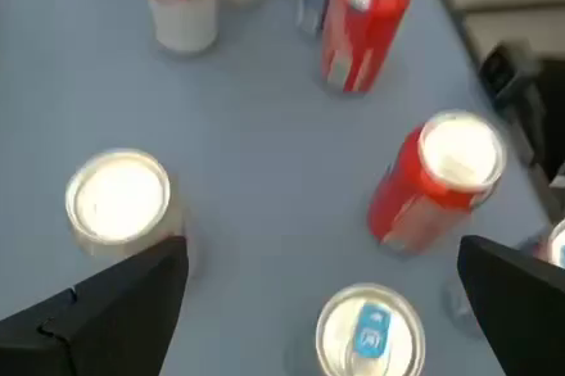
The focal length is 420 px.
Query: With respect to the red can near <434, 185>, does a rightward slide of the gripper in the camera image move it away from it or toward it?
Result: toward it
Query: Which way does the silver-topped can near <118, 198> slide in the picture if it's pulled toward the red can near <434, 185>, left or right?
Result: right
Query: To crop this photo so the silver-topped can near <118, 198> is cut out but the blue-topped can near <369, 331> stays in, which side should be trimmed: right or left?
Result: left
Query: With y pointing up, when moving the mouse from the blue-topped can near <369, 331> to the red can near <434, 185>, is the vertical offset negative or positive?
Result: positive
